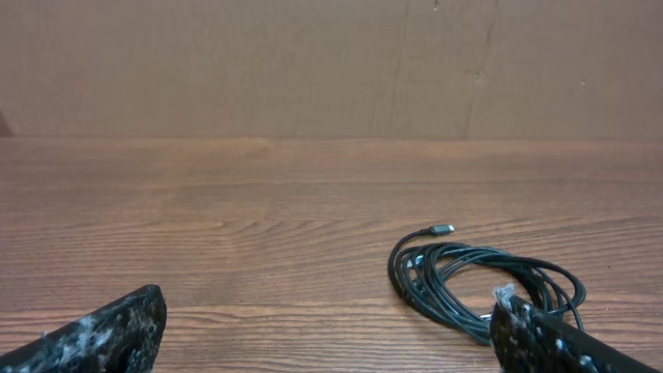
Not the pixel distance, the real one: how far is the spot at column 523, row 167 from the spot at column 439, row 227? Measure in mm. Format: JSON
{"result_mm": 252}

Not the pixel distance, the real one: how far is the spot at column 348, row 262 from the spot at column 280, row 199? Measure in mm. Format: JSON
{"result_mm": 140}

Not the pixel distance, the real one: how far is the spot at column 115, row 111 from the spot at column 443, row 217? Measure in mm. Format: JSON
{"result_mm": 558}

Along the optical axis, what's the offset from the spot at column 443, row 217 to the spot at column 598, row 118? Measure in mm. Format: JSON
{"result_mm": 227}

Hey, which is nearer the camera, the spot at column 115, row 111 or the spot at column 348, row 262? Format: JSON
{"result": "spot at column 348, row 262"}

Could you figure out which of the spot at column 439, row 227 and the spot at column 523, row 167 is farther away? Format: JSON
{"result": "spot at column 523, row 167"}

